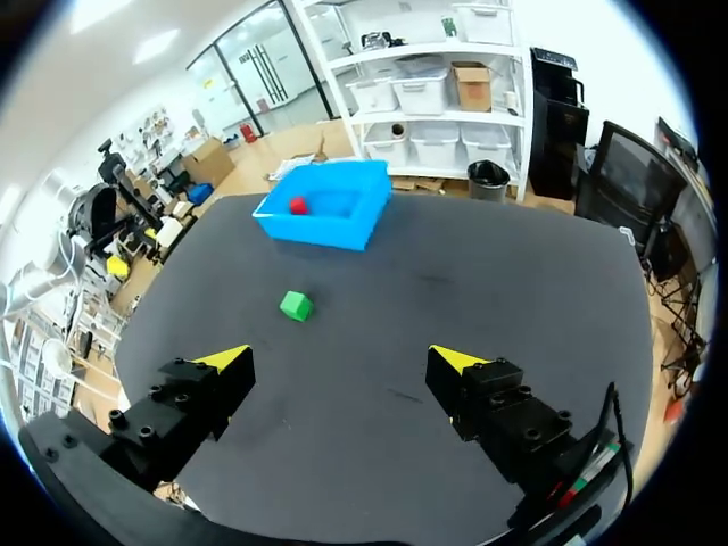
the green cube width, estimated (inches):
1.7
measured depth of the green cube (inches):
12.8
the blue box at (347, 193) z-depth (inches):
19.4
